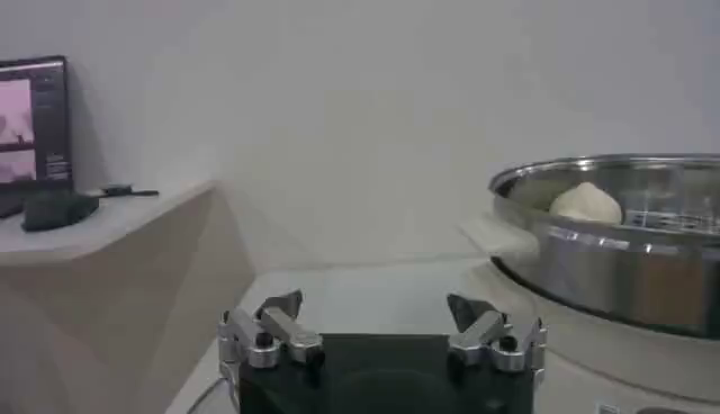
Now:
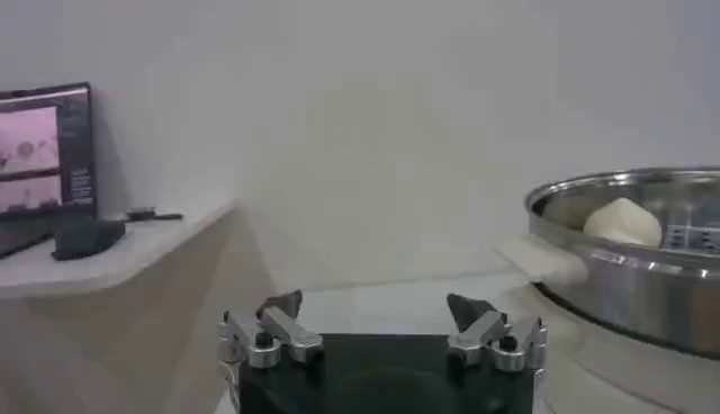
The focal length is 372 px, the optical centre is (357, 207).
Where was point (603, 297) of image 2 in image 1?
[555, 272]
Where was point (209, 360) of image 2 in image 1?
[188, 338]
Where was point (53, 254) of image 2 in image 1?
[22, 226]
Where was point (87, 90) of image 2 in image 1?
[62, 64]
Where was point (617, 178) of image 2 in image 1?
[579, 163]
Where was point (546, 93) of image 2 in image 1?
[523, 81]
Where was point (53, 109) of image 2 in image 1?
[27, 83]
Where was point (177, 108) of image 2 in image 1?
[155, 84]
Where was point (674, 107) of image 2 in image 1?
[645, 98]
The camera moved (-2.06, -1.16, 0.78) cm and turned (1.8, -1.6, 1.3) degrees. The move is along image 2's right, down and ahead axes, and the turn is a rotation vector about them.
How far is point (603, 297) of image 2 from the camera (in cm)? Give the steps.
Same point in image 1: (555, 272)
Lens distortion: small
Without the rotation = (555, 272) rotated by (-1.8, 1.6, -1.3) degrees = (571, 280)
Disparity in x = 571 - 603 = -32 px
Pixels from centre = 571 - 357 = 214 px
Depth = (focal length × move right - pixels from centre × move ahead) / disparity = (372 × (-2.06) - 214 × 0.78) / (-32) = (-766.32 - 166.92) / (-32) = -933.24 / (-32) = 29.2 cm
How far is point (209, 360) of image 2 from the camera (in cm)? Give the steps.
Same point in image 1: (188, 338)
Lens distortion: small
Without the rotation = (188, 338) rotated by (-1.8, 1.6, -1.3) degrees = (202, 353)
Disparity in x = 202 - 209 = -7 px, too small to triangulate
Depth ≈ 83.2 cm
